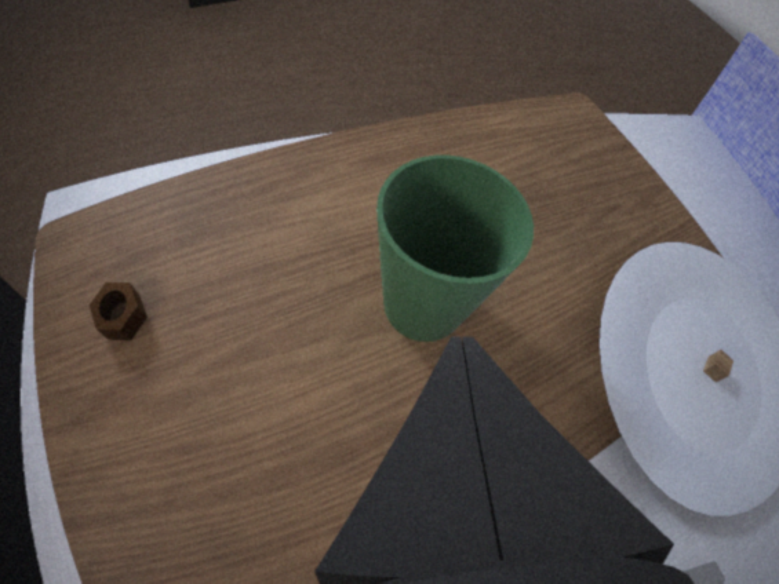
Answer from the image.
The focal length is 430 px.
Compute the left/right, up/down and forward/back components of the move to the plate seen at column 672, row 391, in the hand frame.
a: left 191 mm; up 116 mm; forward 117 mm
b: right 191 mm; down 116 mm; forward 117 mm
c: left 191 mm; down 116 mm; forward 117 mm
d: right 191 mm; up 116 mm; forward 117 mm
b: right 191 mm; down 116 mm; forward 117 mm
From the camera, how far is the block seen at column 719, row 365?
a: 315 mm
b: 519 mm
a: 315 mm
image from the wrist: is it up or down to get on the block seen at column 719, row 365
a: up
b: down
b: down
